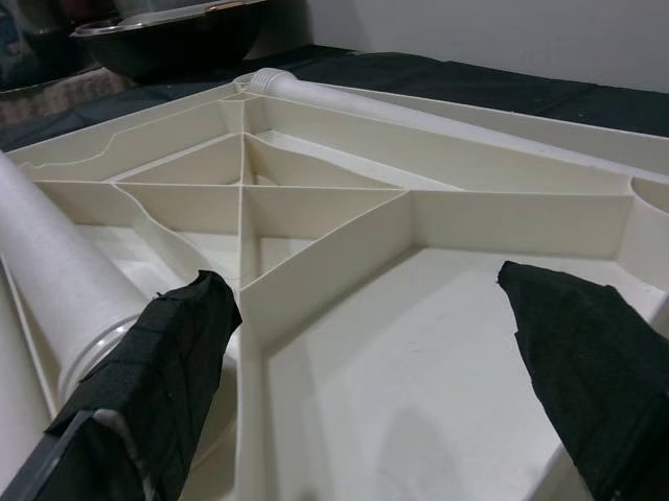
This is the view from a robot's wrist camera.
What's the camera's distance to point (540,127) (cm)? Approximately 26.4 cm.
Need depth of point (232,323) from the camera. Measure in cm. Approximately 10.2 cm.
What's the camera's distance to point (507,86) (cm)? Approximately 45.3 cm.
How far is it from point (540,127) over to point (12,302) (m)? Approximately 0.294 m.
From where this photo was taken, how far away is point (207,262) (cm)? Approximately 21.0 cm.
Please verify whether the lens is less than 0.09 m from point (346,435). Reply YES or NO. NO.
